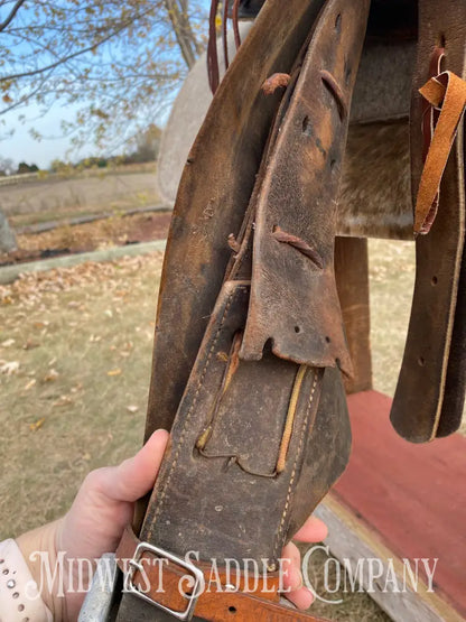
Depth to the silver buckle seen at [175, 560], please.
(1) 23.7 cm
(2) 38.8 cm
(2) 38.8 cm
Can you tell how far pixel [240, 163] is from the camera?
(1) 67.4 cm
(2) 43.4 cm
(2) 43.4 cm
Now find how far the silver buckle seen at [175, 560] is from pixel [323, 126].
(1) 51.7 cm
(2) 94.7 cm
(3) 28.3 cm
(3) 28.3 cm
